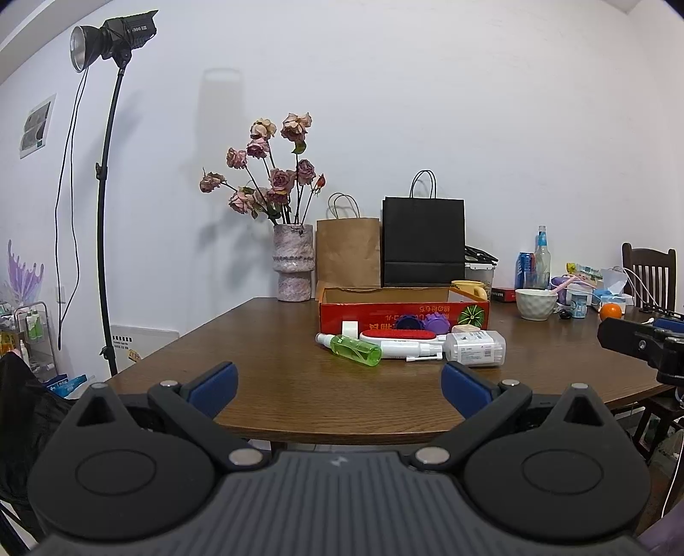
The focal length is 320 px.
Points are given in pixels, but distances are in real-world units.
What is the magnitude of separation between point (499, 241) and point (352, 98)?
73.3cm

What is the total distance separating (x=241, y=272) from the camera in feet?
3.605

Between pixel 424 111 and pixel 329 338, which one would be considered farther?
pixel 424 111

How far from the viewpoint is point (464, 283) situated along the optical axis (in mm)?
870

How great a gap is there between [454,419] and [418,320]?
267 millimetres

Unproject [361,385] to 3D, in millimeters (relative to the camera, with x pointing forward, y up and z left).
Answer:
(392, -127, -26)

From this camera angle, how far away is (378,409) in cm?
32.8

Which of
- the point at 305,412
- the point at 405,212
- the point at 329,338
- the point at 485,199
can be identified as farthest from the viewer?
the point at 485,199

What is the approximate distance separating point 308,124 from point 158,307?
90.6 cm

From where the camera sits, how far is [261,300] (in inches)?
40.22

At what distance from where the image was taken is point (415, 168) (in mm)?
1017

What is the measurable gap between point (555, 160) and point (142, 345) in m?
1.839

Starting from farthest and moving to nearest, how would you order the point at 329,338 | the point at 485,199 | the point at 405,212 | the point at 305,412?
the point at 485,199 > the point at 405,212 > the point at 329,338 > the point at 305,412

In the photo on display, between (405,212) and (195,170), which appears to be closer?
(405,212)

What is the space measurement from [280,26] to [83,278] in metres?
1.413

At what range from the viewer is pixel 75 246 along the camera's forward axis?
1.124 metres

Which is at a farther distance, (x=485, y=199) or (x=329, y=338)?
(x=485, y=199)

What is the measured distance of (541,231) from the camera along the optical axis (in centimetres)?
97.4

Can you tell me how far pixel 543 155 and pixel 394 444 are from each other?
3.928 feet

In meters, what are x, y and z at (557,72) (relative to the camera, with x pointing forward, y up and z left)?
(0.906, 0.924, -0.940)

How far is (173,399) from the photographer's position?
80 millimetres

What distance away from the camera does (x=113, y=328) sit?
1152mm

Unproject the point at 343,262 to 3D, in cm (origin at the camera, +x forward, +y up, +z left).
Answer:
(100.5, 7.3, -0.7)
